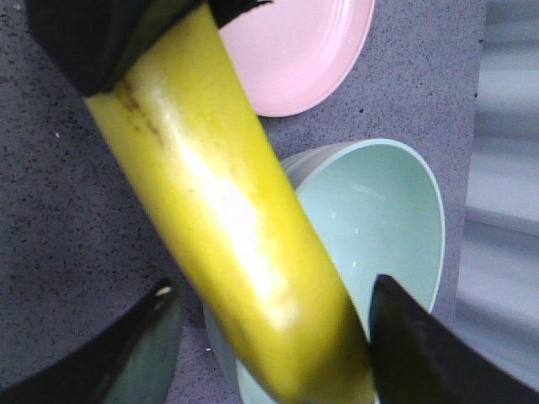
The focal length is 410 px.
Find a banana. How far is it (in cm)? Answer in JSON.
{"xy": [178, 124], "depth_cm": 10.0}
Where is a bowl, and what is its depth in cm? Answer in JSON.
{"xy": [369, 195], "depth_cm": 33.3}
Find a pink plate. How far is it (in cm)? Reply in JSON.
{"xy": [295, 50], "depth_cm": 30.4}
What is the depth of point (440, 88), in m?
0.469
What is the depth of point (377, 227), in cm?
34.7
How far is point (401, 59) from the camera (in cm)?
40.7
